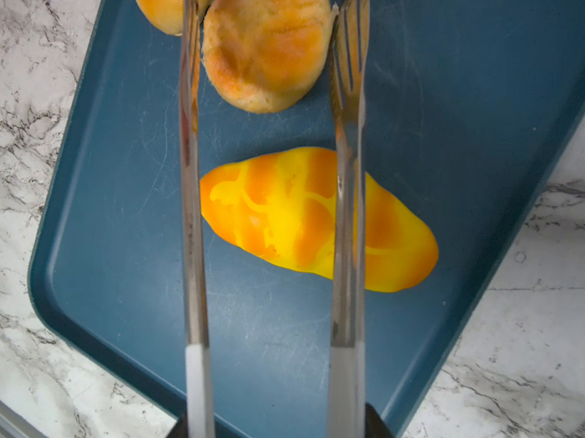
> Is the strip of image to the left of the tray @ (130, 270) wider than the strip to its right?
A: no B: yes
A
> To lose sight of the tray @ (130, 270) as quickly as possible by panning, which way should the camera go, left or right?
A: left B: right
B
